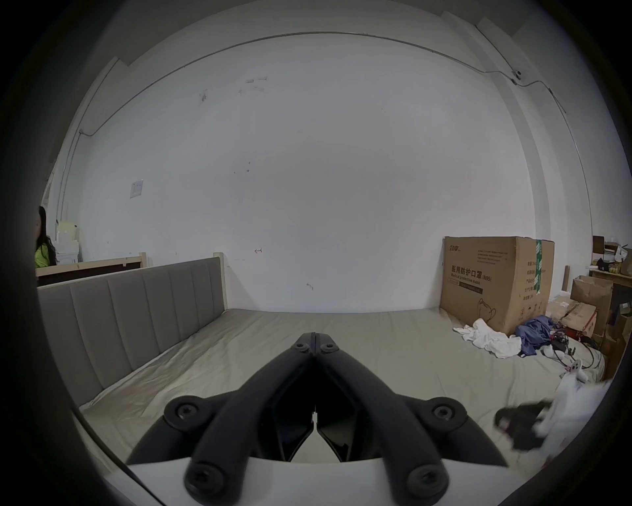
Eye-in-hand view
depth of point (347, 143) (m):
1.09
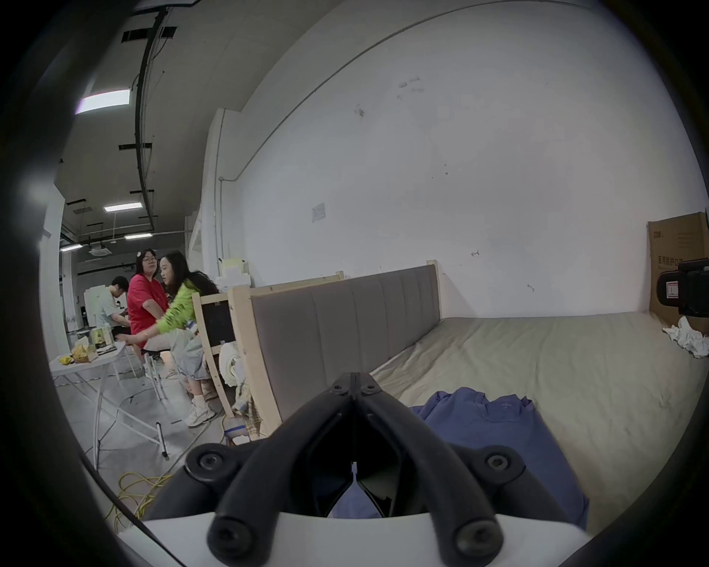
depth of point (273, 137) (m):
2.53
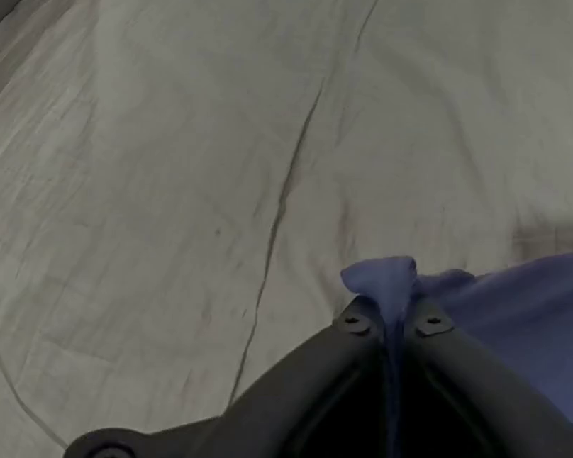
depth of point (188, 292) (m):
0.25
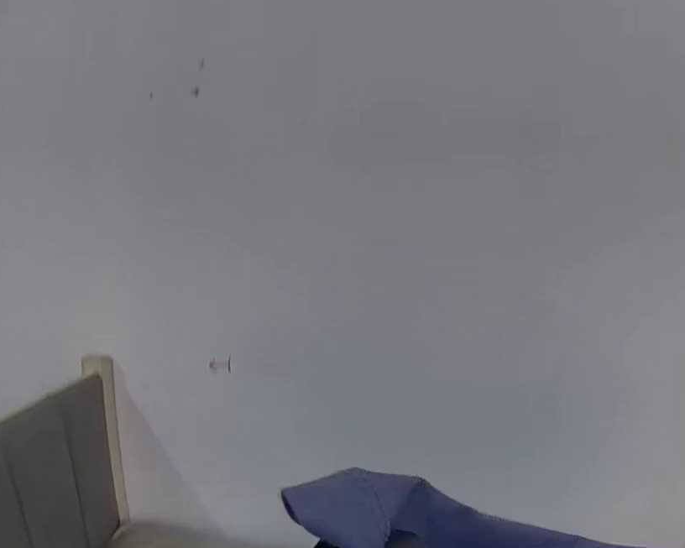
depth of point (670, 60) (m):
0.77
